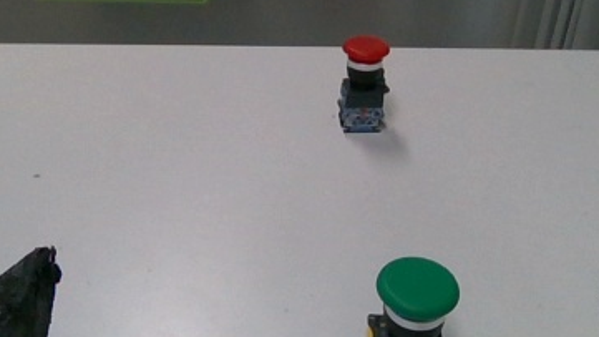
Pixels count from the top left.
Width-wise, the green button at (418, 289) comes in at 1.4 inches.
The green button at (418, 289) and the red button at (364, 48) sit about 10.7 inches from each other.
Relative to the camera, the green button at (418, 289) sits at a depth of 11.5 inches.
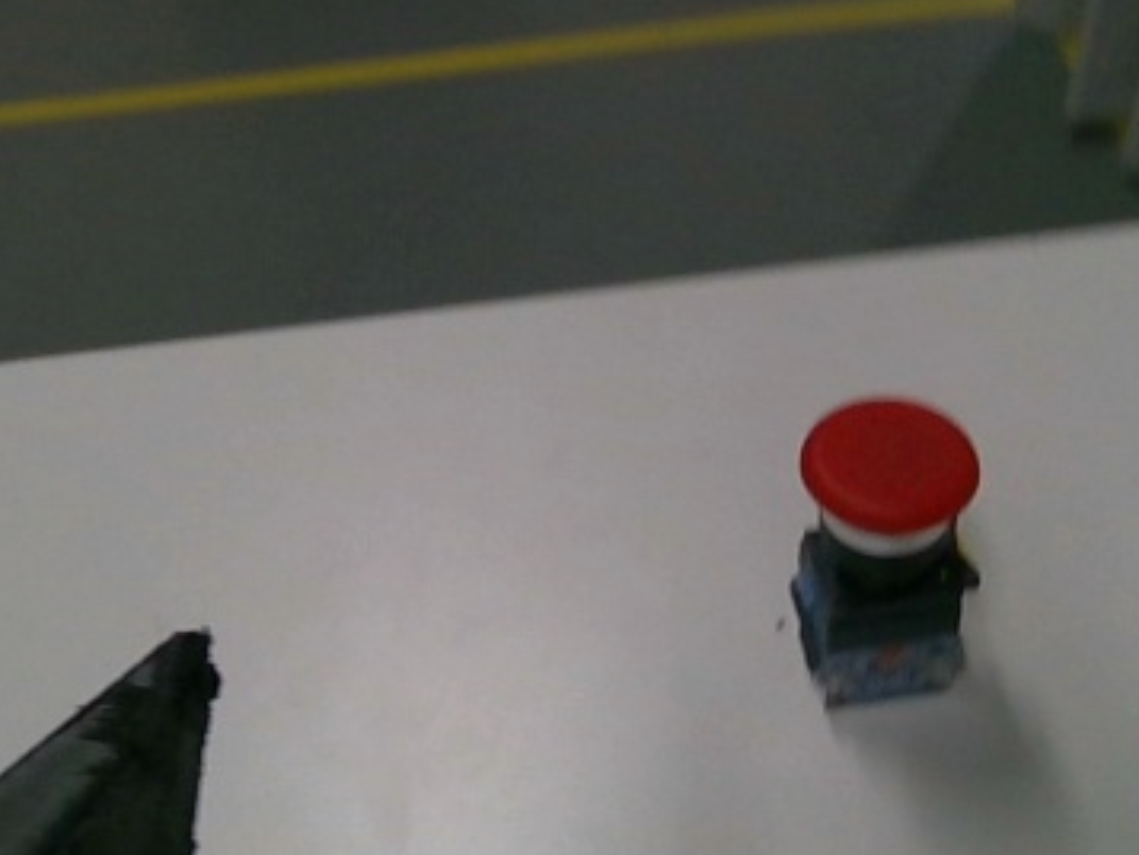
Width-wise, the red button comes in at 1.5 inches.
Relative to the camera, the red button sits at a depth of 11.2 inches.
